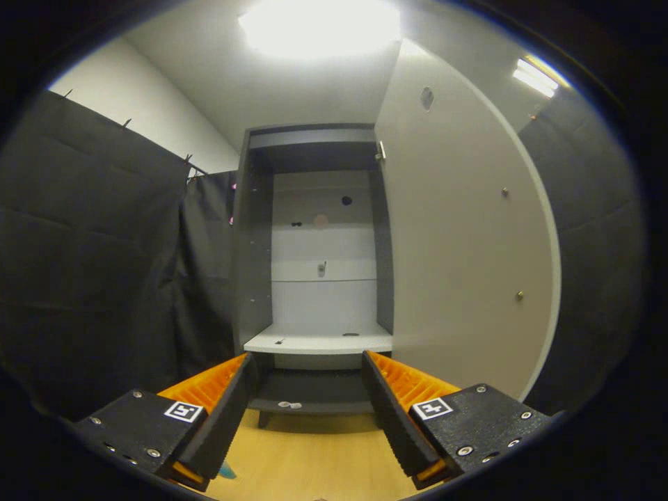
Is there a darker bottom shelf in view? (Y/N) Y
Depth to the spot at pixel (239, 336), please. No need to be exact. about 40 centimeters
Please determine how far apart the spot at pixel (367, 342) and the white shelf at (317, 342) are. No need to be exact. about 11 centimeters
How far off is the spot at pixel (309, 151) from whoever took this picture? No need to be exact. about 60 centimeters
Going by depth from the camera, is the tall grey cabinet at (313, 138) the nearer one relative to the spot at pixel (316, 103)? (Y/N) Y
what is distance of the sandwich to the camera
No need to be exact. sandwich not found
